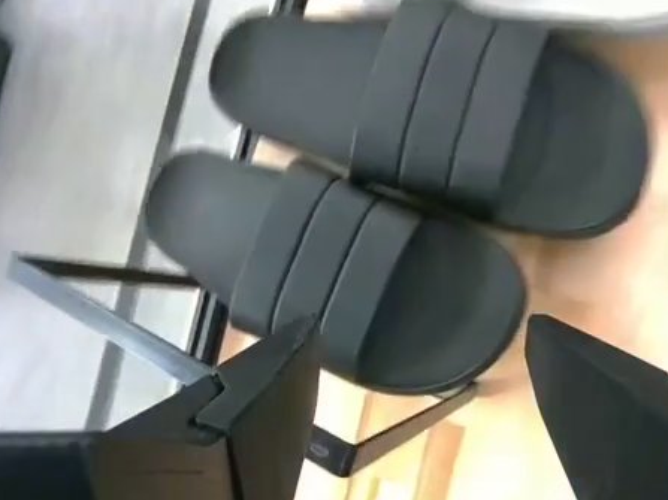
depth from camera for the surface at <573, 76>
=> 284 mm
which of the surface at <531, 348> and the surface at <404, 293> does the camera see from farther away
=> the surface at <404, 293>
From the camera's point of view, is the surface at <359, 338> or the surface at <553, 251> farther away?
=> the surface at <553, 251>
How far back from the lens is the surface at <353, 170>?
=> 260 mm
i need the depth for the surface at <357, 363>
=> 256 mm
